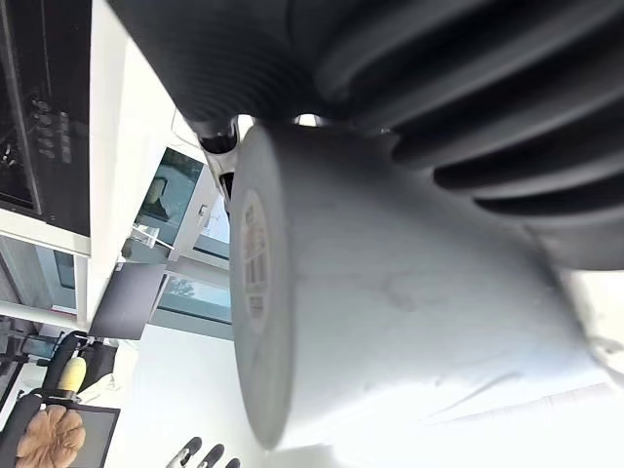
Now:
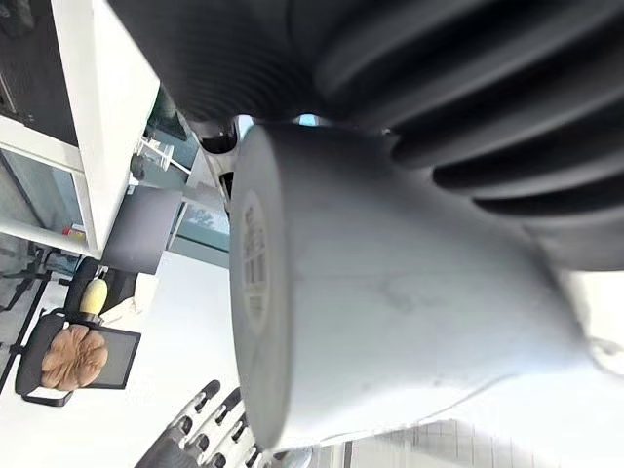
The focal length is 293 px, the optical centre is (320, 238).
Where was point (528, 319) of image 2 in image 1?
moved
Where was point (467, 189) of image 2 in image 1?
on the gripper
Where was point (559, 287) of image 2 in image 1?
moved
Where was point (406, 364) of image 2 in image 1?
moved
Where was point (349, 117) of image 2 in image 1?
on the gripper
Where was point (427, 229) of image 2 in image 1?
moved
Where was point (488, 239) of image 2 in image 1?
moved
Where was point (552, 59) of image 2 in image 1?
on the gripper
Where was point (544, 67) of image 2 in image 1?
on the gripper
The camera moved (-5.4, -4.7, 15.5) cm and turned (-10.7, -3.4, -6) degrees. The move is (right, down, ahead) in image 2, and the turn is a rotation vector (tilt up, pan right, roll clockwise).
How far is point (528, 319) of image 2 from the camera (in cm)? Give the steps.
Same point in image 1: it moved, so can't triangulate
Depth by eye ≈ 7.1 cm
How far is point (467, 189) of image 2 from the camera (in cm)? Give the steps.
Same point in image 1: it moves with the camera, so can't triangulate
Depth by eye ≈ 6.4 cm
